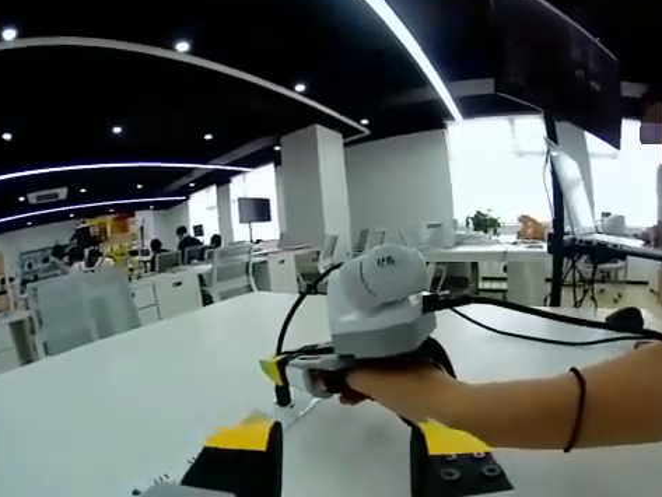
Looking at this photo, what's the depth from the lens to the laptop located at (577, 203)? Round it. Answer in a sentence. It's about 0.5 m away.
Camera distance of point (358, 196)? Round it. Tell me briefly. 5.5 m from the camera.
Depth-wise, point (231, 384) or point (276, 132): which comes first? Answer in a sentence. It looks like point (231, 384) is nearer.
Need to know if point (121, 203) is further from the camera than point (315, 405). yes
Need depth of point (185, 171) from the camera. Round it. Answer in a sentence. It's 5.4 m away.
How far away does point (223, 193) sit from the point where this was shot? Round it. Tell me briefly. 5.9 m from the camera.
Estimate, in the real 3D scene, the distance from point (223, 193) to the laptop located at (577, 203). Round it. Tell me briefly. Around 6.2 m, point to point.
